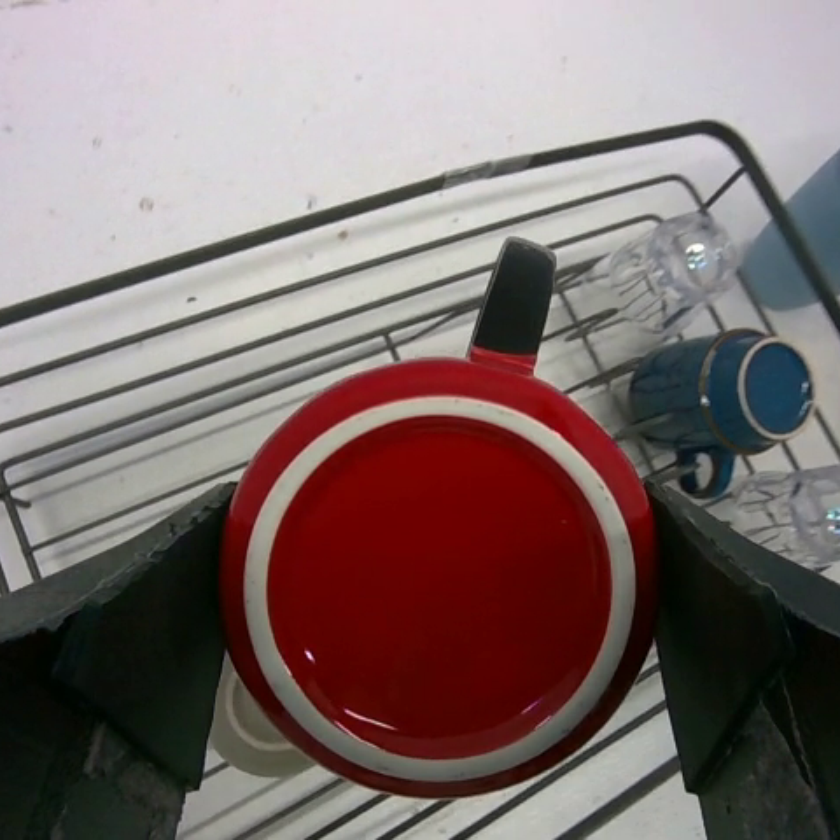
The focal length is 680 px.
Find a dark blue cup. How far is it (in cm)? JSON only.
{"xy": [725, 394], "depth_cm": 32.4}
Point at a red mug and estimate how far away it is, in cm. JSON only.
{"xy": [441, 550], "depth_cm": 12.6}
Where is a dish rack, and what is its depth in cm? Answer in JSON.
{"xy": [174, 359], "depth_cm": 35.8}
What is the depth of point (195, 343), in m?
0.363
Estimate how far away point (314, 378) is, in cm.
37.5
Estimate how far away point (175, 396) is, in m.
0.353
